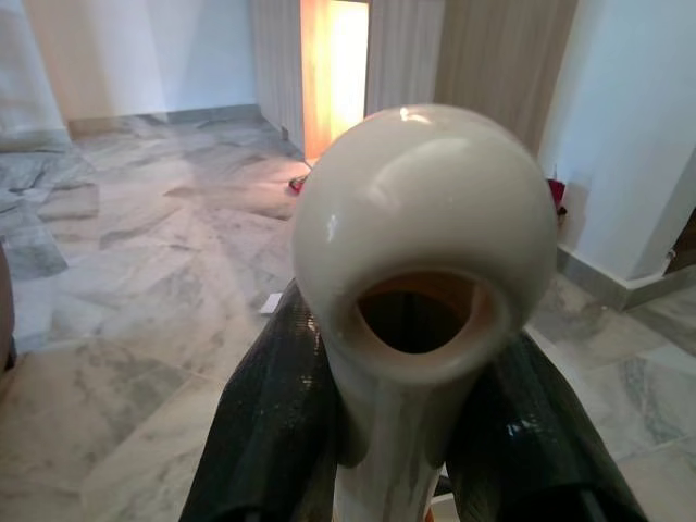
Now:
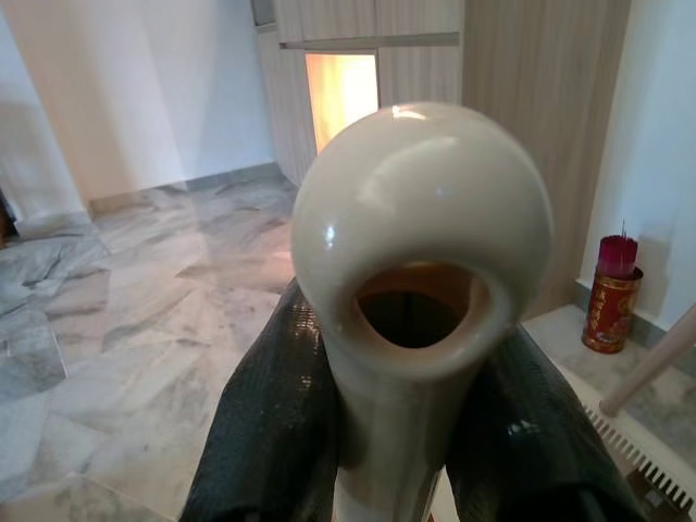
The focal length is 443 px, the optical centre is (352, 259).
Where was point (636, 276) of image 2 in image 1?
[561, 213]
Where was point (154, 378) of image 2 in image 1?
[152, 272]
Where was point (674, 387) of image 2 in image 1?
[578, 301]
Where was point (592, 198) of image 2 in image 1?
[536, 149]
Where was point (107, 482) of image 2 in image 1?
[118, 342]
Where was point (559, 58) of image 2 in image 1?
[521, 23]
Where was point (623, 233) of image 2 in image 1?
[555, 175]
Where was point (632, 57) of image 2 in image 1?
[578, 31]
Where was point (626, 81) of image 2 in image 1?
[572, 51]
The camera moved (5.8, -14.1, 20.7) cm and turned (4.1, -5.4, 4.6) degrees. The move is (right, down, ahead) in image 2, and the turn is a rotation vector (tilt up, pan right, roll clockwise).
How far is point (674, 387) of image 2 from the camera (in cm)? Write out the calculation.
In image 1: (578, 301)
Lens distortion: small
Without the rotation = (578, 301) rotated by (-4.1, 5.4, -4.6) degrees = (640, 315)
Disparity in y = 315 − 387 = -72 px
Pixels from centre = 315 − 259 = 56 px
Depth = (focal length × move down − pixels from centre × move ahead) ÷ disparity = (443 × (-14.1) − 56 × 20.7) ÷ (-72) = (-6246.3 − 1159.2) ÷ (-72) = -7405.5 ÷ (-72) = 102.9 cm
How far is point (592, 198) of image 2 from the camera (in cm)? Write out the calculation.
In image 1: (536, 149)
Lens distortion: small
Without the rotation = (536, 149) rotated by (-4.1, 5.4, -4.6) degrees = (575, 162)
Disparity in y = 162 − 198 = -36 px
Pixels from centre = 162 − 259 = -97 px
Depth = (focal length × move down − pixels from centre × move ahead) ÷ disparity = (443 × (-14.1) − (-97) × 20.7) ÷ (-36) = (-6246.3 − (-2007.9)) ÷ (-36) = -4238.4 ÷ (-36) = 117.7 cm
